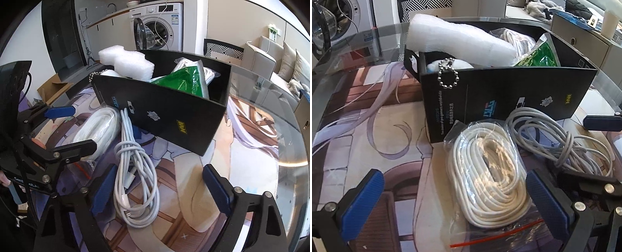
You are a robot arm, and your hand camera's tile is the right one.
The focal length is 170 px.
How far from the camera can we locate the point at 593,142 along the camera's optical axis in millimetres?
165

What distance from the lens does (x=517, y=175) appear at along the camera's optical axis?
11.5 centimetres

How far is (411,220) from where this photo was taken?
4.18 inches

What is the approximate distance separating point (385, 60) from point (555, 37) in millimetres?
265

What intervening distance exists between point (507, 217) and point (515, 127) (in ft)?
0.252

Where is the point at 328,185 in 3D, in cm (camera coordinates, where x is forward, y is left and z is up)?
(11.0, 12.5, -5.7)

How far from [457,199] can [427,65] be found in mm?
98

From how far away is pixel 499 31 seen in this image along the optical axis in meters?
0.179

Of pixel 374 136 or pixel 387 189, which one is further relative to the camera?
pixel 374 136

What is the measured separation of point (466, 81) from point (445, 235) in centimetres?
10.8

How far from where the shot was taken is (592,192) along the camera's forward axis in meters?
0.091

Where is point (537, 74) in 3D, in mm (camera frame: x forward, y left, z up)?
(119, -55, 39)

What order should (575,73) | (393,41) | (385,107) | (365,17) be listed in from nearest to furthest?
(575,73) < (385,107) < (393,41) < (365,17)

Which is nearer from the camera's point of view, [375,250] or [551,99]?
[375,250]

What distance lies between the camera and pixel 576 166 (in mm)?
129

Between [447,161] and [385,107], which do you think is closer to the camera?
[447,161]

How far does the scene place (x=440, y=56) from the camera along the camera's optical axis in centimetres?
12.3

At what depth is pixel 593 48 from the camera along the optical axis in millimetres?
565

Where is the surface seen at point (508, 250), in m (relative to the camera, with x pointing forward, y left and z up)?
(0.096, -0.032, -0.090)

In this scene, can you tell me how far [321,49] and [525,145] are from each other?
3.800ft

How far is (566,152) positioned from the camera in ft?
0.397

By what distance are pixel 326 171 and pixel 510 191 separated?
6.53 inches

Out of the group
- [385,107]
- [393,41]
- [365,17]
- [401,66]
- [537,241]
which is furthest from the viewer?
[365,17]
